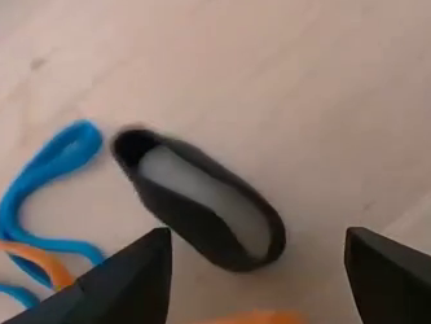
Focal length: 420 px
Operator: For the log: distance between pixel (28, 155) and the tabletop at (423, 61)?
Robot: 13.1 cm
Operator: What's the camera's distance to the tabletop at (423, 61)?
Robot: 13.5 cm
Operator: I need the actual distance from pixel (394, 281) to pixel (335, 76), not the on-screen one.
Robot: 7.5 cm
Operator: Give me the range from the camera to pixel (228, 205).
Robot: 13.0 cm
Operator: What distance is pixel (17, 95) from the camera at?
Robot: 14.1 cm
Operator: What's the camera's distance to pixel (335, 76)?
Robot: 13.5 cm
